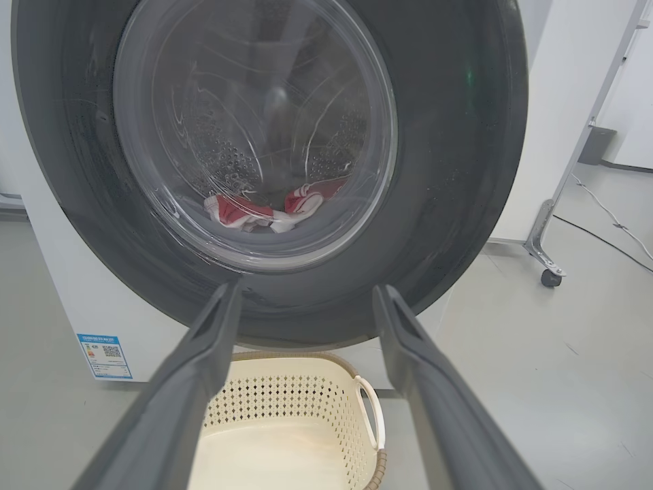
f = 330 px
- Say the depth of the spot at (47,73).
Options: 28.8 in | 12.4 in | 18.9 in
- 12.4 in
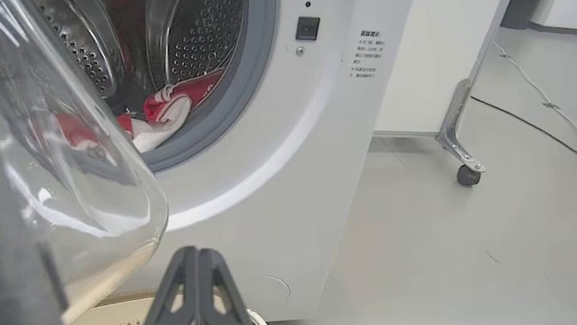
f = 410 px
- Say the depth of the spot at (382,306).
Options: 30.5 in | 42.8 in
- 30.5 in
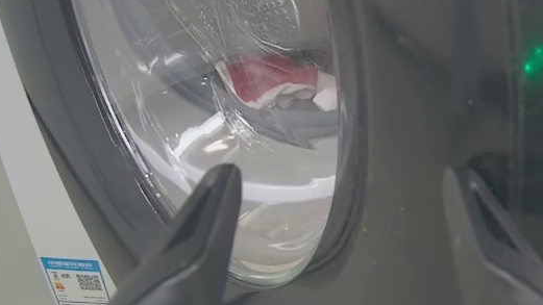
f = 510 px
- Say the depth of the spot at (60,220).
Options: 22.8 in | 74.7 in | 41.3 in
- 22.8 in
